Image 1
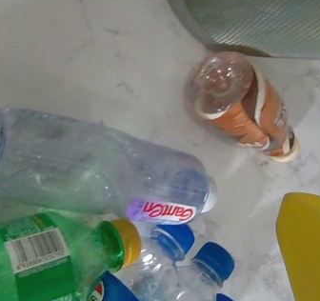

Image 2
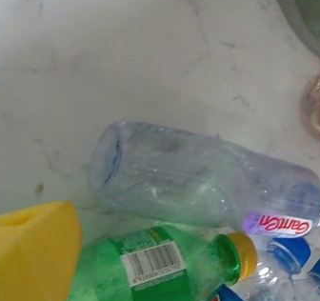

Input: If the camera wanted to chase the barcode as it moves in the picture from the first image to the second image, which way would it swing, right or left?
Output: Right
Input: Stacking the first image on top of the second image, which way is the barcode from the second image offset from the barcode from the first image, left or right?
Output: Right
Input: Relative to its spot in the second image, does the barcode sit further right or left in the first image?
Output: Left
